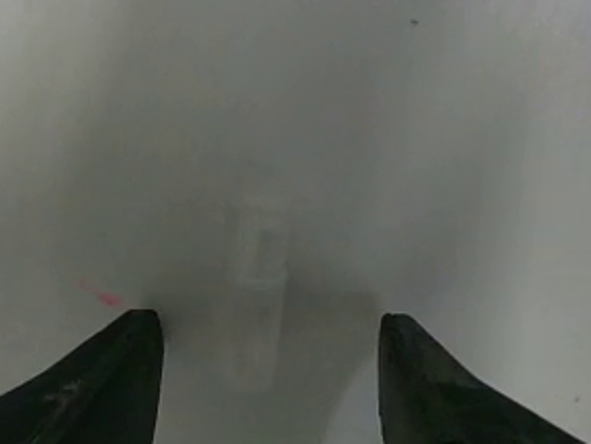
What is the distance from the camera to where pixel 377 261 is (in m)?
0.153

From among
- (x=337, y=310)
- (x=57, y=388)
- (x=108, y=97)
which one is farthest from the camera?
(x=337, y=310)

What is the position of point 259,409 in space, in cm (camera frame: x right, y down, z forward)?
(-0.7, 3.7, 16.4)

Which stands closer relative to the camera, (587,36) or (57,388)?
(57,388)

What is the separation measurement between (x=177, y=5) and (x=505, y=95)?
57 mm

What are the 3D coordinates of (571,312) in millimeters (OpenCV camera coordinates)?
(54, 18, 162)

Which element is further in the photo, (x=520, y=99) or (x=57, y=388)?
(x=520, y=99)

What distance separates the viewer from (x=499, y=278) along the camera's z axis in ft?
0.515

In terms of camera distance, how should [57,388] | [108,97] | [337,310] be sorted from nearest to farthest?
[57,388], [108,97], [337,310]

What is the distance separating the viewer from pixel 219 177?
14.3 centimetres

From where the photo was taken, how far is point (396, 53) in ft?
0.450

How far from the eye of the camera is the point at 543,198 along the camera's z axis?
0.151m

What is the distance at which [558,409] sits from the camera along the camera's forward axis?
0.171 metres

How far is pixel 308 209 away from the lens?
14.7cm

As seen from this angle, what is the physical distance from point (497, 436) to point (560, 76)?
77 millimetres

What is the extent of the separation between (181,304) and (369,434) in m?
0.049

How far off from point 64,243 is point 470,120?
0.074 m

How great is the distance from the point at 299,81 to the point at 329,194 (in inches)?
0.84

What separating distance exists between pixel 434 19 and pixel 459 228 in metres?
0.039

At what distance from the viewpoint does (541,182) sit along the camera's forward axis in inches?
5.88

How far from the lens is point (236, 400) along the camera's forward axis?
0.163 meters

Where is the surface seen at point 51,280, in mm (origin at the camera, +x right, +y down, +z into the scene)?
(-44, 11, 148)

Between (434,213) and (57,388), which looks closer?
(57,388)
